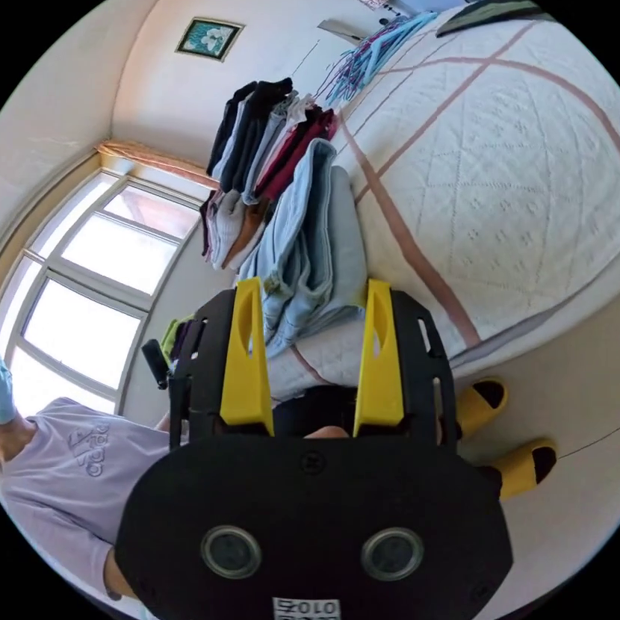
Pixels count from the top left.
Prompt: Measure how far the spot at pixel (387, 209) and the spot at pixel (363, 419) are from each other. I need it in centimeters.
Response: 16.6 centimeters.

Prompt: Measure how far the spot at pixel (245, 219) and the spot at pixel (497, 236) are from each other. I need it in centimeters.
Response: 85.9 centimeters.

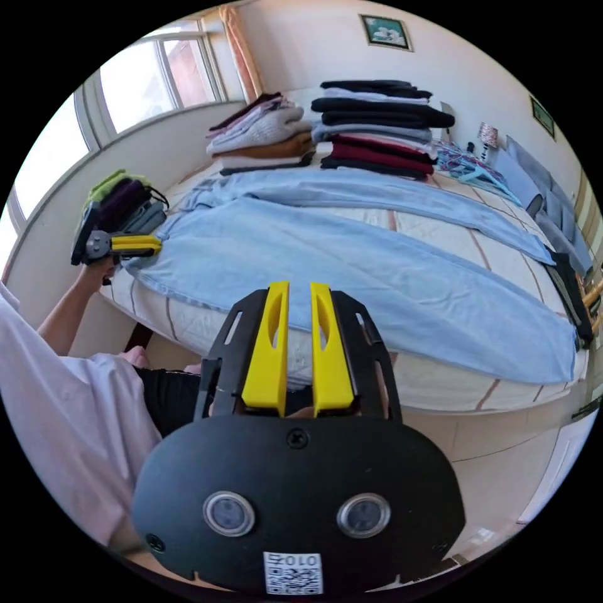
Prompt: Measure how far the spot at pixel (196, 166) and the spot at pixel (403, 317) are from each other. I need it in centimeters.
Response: 162.8 centimeters.

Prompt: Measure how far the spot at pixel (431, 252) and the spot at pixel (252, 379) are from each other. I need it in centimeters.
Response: 31.7 centimeters.

